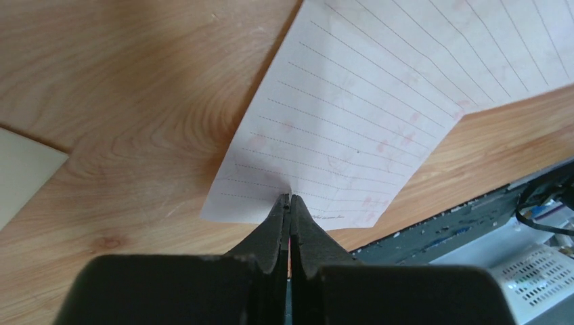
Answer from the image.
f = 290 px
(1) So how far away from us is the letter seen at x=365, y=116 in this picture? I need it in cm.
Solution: 15.2 cm.
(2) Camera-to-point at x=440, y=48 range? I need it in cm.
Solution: 14.2 cm.
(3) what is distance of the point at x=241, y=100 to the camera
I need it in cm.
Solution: About 11.6 cm from the camera.
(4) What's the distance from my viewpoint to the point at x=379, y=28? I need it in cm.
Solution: 12.1 cm.
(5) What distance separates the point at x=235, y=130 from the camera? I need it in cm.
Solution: 12.4 cm from the camera.
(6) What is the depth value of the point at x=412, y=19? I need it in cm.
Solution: 12.5 cm.
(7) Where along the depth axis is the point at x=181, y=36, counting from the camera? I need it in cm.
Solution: It's roughly 9.1 cm from the lens.
